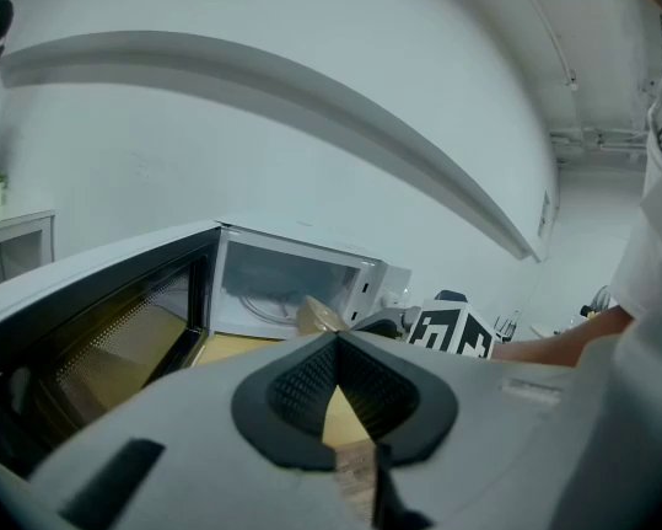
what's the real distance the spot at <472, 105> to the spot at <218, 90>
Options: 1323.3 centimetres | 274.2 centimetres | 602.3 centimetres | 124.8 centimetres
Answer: 124.8 centimetres
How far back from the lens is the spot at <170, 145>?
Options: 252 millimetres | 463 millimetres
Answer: 463 millimetres
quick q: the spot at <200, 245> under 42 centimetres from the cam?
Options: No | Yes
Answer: Yes
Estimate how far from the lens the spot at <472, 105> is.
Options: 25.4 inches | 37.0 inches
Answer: 25.4 inches
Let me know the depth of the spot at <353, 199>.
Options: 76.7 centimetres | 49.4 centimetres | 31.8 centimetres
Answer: 76.7 centimetres
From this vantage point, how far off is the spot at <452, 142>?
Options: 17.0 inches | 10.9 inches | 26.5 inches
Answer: 26.5 inches
